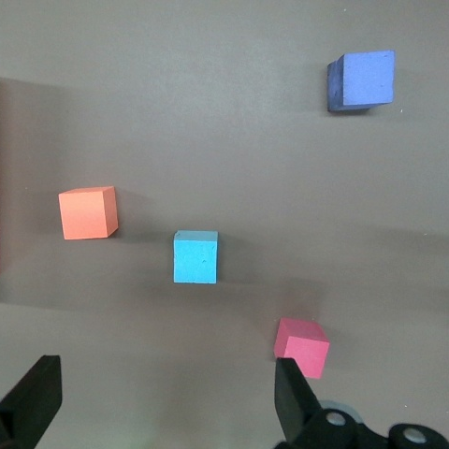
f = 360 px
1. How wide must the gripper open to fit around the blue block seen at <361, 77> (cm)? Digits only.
7.7
